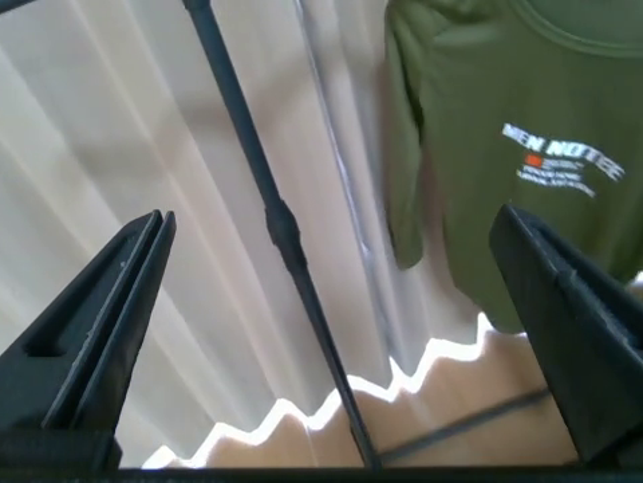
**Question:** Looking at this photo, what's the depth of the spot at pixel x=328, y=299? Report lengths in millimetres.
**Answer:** Around 865 mm

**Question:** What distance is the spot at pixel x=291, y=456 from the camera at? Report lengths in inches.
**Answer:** Around 42.5 in

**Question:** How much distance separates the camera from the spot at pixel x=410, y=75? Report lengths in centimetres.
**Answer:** Around 52.2 cm

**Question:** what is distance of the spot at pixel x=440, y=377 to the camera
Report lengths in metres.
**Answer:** Around 1.141 m

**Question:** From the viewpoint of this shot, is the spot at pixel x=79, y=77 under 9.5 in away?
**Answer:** Nope

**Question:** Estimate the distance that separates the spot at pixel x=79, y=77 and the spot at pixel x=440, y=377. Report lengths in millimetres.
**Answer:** Around 1026 mm

